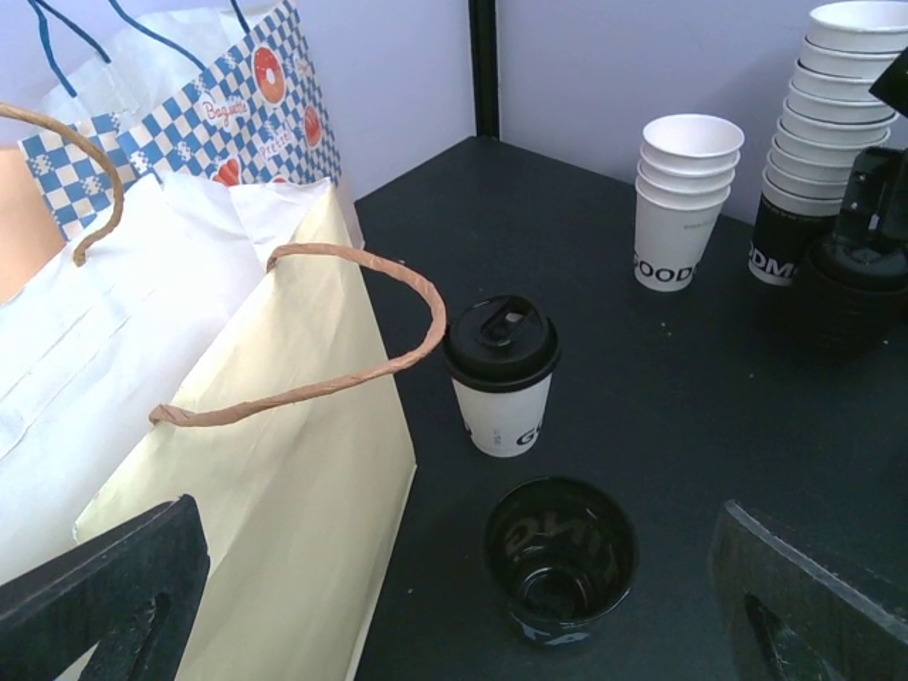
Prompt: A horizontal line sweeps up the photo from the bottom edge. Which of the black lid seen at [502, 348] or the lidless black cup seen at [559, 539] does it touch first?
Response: The lidless black cup.

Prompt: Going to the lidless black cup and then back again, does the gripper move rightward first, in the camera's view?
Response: Yes.

